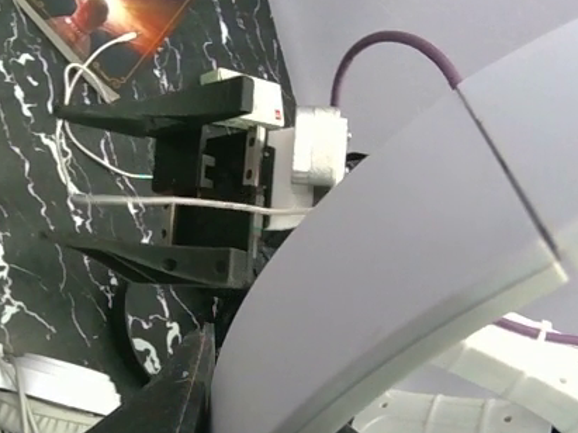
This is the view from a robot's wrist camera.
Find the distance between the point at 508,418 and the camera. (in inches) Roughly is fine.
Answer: Looks like 21 inches.
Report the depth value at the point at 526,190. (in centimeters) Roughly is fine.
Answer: Somewhere near 6 centimeters.
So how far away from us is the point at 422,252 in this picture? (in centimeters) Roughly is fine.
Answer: I'd estimate 7 centimeters.
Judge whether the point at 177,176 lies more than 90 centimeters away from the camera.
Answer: No
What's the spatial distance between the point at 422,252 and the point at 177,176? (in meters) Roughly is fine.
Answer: They're about 0.34 meters apart.
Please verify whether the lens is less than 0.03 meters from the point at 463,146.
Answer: No
